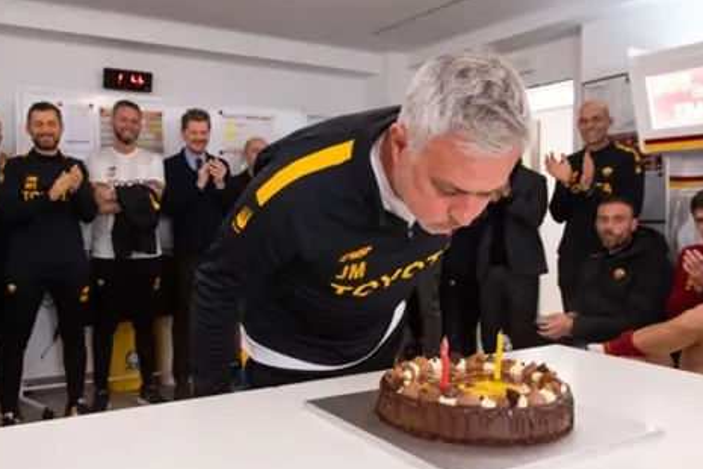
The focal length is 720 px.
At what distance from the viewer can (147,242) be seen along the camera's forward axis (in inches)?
160

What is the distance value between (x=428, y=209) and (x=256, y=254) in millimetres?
330

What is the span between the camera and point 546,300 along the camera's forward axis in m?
6.23

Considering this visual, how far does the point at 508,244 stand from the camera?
3832 mm

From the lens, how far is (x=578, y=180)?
152 inches

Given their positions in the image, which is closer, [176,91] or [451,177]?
[451,177]

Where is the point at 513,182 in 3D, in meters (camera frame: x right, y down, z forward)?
(0.86, -0.28, 3.84)

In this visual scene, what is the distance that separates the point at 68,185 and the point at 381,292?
2586 millimetres

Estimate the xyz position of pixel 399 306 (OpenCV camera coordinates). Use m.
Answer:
(0.11, 0.16, 1.63)

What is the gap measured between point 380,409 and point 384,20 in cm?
396

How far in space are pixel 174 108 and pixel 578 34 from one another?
2.68 metres

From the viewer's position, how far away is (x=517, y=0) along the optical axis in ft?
14.2

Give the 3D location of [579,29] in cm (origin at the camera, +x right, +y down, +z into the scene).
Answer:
(143, -129, 456)

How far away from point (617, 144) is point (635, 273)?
3.08 feet

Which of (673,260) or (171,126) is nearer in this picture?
(673,260)

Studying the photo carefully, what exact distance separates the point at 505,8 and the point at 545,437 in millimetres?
3946

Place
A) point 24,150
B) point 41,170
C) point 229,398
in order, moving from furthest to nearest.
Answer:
point 24,150 > point 41,170 > point 229,398

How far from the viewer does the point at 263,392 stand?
1284 millimetres

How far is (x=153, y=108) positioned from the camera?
4.74 metres

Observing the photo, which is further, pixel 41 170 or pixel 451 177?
pixel 41 170

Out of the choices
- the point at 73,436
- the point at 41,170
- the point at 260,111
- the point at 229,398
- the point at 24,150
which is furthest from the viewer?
the point at 260,111

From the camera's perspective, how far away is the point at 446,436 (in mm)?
970

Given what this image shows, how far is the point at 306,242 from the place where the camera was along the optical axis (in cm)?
131
